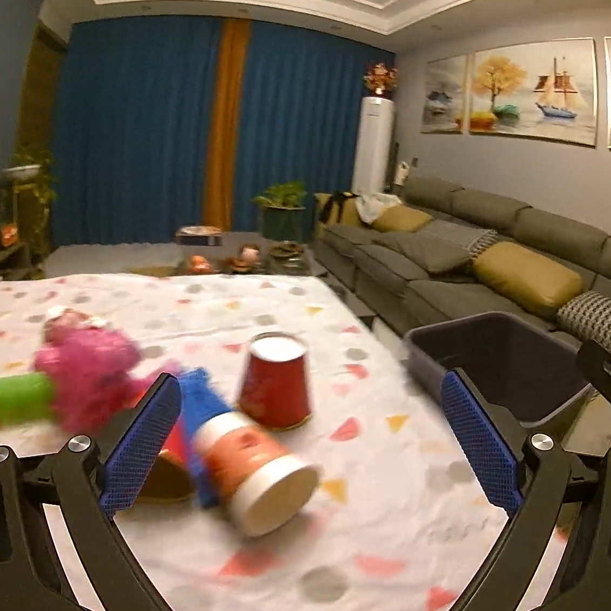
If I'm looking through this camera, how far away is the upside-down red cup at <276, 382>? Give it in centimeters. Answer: 28cm
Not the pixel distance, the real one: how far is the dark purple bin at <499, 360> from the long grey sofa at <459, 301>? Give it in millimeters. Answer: 1005mm
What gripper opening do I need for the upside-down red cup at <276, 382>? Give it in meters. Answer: 0.06m
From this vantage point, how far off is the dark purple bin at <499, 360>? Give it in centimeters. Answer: 49cm
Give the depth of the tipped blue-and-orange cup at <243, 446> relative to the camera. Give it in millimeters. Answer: 197mm
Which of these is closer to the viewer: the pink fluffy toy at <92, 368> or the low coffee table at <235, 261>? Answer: the pink fluffy toy
